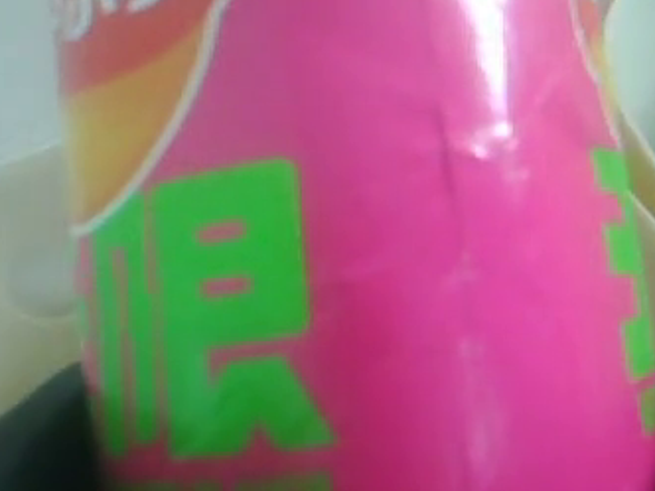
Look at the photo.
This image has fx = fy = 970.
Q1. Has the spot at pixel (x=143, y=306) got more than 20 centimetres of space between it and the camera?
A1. No.

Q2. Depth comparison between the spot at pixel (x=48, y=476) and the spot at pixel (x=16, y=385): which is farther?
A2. spot at pixel (x=16, y=385)

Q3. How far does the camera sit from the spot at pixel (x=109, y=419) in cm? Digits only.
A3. 9.5

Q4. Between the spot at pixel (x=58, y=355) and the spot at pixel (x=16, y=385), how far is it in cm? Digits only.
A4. 1.2

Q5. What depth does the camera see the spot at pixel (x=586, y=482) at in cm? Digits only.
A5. 8.5

